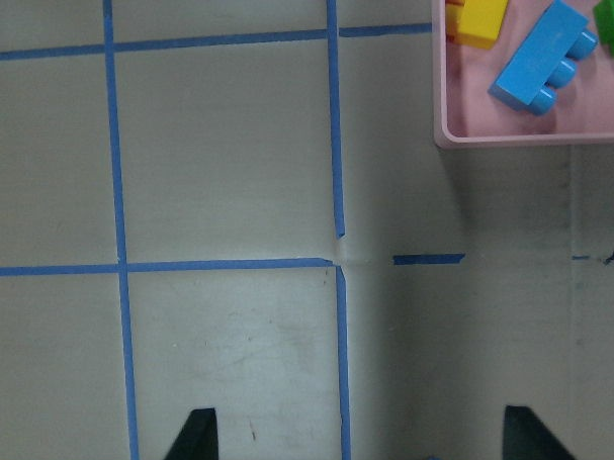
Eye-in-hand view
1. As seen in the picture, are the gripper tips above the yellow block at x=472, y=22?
No.
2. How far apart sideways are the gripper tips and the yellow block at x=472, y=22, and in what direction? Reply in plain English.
Seen from the wrist camera, the yellow block at x=472, y=22 is offset from the fingertips by 12.2 cm right.
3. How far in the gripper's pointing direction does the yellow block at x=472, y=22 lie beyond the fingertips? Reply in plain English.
Projected onto the approach axis, the distance from the fingertips to the yellow block at x=472, y=22 comes to 30.6 cm.
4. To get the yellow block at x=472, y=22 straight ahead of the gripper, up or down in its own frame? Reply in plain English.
In the gripper frame, pointing straight at the yellow block at x=472, y=22 requires the gripper to move up.
